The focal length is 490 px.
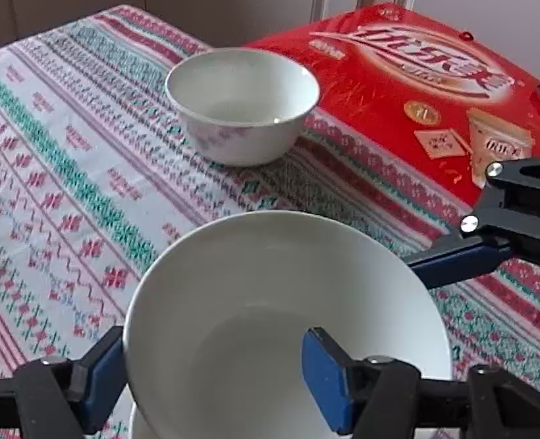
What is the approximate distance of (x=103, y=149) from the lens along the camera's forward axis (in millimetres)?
363

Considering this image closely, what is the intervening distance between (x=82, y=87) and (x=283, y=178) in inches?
8.41

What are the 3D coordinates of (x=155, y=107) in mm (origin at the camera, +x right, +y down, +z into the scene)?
(-98, -97, 408)

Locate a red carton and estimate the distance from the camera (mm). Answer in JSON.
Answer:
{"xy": [436, 95], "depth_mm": 496}

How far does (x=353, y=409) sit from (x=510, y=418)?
3.6 cm

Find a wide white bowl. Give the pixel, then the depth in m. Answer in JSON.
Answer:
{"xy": [259, 306], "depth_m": 0.191}

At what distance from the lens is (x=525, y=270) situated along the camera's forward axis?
0.321 meters

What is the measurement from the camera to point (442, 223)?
1.130 ft

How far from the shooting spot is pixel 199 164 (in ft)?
1.190

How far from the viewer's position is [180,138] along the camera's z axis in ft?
1.251

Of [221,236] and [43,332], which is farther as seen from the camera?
[43,332]

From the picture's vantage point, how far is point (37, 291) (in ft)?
0.884

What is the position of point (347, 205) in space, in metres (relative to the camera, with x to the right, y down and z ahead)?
(0.055, -0.010, 0.349)

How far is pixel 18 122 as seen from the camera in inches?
14.90

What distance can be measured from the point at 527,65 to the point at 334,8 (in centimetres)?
36.6

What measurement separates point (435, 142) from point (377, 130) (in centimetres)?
5.7

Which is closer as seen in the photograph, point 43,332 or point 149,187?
point 43,332

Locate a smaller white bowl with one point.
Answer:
(242, 115)

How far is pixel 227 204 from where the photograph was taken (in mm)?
338

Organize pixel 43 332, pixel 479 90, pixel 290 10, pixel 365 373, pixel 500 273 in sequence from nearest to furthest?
pixel 365 373, pixel 43 332, pixel 500 273, pixel 479 90, pixel 290 10
